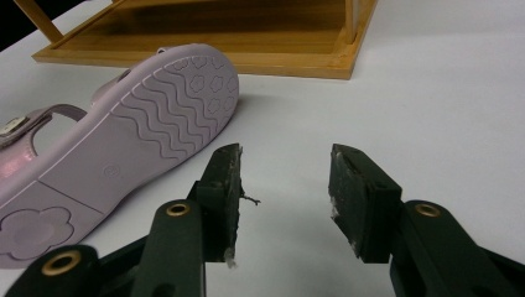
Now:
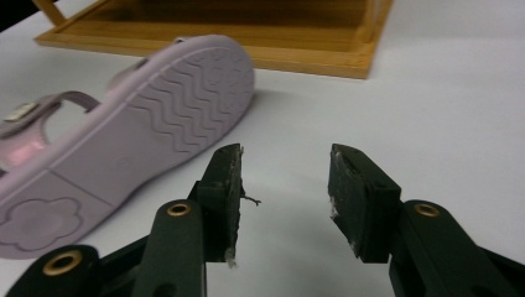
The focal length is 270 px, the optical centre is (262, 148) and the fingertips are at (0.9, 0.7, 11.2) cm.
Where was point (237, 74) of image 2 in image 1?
[220, 81]
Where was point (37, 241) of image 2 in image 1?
[30, 251]
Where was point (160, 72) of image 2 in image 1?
[141, 82]
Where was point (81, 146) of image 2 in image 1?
[67, 156]
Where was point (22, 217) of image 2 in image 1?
[14, 227]
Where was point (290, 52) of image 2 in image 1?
[274, 57]
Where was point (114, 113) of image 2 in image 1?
[99, 123]
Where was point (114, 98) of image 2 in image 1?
[98, 109]
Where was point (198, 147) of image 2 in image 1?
[186, 153]
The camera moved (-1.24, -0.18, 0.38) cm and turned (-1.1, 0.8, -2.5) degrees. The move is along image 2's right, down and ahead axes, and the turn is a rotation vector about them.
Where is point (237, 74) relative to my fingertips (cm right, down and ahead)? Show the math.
Same point in image 1: (220, 81)
Lens distortion: small
With the camera's turn undone = (220, 81) rotated by (1.1, -0.8, 2.5) degrees = (219, 73)
Shift in x = 219 - 237 = -18 px
Pixels from centre = 219 - 262 = -43 px
Depth = (focal length · move right - pixels from centre · move ahead) / shift = (270 · (-1.24) - (-43) · 0.38) / (-18) = (-334.8 - (-16.34)) / (-18) = -318.46 / (-18) = 17.7 cm
Right of the camera = (x - centre x) · depth / focal length = (237 - 262) · 17.7 / 270 = -1.6 cm
Down from the camera = (y - centre y) · depth / focal length = (74 - 148) · 17.7 / 270 = -4.9 cm
Offset = (right, down, depth) - fingertips = (-1.6, -4.9, 17.7) - (0.9, 0.7, 11.2) = (-2.5, -5.6, 6.5) cm
Between the fingers? no
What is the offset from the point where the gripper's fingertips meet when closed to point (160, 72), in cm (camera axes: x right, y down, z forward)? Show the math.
Same point in image 1: (141, 82)
Lens distortion: small
With the camera's turn undone = (141, 82) rotated by (1.1, -0.8, 2.5) degrees = (139, 71)
Shift in x = 139 - 160 = -21 px
Pixels from centre = 139 - 262 = -123 px
Depth = (focal length · move right - pixels from centre · move ahead) / shift = (270 · (-1.24) - (-123) · 0.38) / (-21) = (-334.8 - (-46.74)) / (-21) = -288.06 / (-21) = 13.7 cm
Right of the camera = (x - centre x) · depth / focal length = (160 - 262) · 13.7 / 270 = -5.2 cm
Down from the camera = (y - centre y) · depth / focal length = (72 - 148) · 13.7 / 270 = -3.9 cm
Offset = (right, down, depth) - fingertips = (-5.2, -3.9, 13.7) - (0.9, 0.7, 11.2) = (-6.1, -4.6, 2.5) cm
Between the fingers? no
